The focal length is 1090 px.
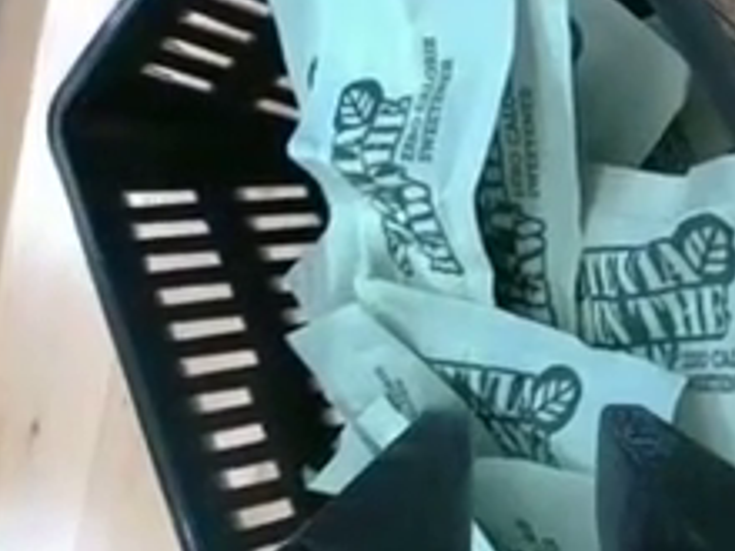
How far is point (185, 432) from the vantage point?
0.593 feet

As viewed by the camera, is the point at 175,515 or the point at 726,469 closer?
the point at 726,469

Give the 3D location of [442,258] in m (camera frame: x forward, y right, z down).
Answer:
(0.143, 0.010, -0.002)

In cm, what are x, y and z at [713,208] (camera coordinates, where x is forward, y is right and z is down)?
(11.1, 3.6, -0.7)

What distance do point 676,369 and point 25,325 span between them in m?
0.240

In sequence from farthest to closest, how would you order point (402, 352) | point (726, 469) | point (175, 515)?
point (175, 515) → point (402, 352) → point (726, 469)

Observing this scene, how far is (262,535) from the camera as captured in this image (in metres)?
0.176

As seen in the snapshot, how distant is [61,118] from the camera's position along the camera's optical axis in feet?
0.651

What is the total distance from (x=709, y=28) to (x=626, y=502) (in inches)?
2.00

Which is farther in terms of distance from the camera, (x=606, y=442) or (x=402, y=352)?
(x=402, y=352)

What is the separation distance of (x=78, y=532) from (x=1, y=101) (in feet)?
0.421

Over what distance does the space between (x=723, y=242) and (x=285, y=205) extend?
0.385ft

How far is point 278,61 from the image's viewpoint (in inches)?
7.88

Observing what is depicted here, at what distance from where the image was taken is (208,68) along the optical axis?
198mm

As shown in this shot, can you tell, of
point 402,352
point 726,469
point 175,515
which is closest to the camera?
point 726,469

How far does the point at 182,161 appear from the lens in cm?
20.6

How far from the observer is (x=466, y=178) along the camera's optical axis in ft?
0.446

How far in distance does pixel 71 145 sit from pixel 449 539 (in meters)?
0.140

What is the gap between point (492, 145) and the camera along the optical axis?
0.136m

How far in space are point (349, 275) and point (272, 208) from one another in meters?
0.052

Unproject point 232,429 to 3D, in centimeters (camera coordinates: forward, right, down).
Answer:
(18.4, -2.3, 2.6)

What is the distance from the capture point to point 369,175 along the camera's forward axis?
15.0 centimetres
